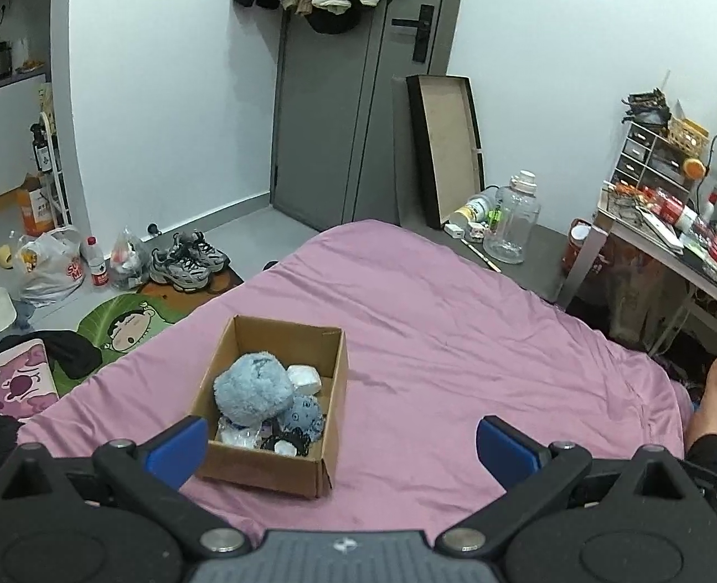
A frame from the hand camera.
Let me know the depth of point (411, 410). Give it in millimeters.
556 mm
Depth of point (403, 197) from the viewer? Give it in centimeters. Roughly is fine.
104 cm
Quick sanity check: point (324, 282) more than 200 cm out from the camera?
Nope
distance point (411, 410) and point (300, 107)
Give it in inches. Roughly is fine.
59 in
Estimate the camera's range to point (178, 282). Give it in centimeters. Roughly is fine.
137 cm
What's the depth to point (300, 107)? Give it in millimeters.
1663 mm
